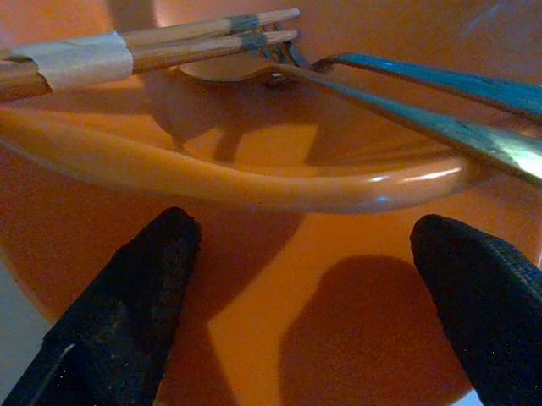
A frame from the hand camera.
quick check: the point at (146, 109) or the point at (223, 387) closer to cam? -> The point at (223, 387)
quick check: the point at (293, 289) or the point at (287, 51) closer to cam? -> The point at (293, 289)
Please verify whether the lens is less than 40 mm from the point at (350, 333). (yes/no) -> No
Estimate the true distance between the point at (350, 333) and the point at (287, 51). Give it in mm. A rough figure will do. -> 115 mm
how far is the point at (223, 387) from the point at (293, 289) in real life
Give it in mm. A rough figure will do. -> 31 mm
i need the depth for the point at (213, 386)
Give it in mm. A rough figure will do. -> 79 mm
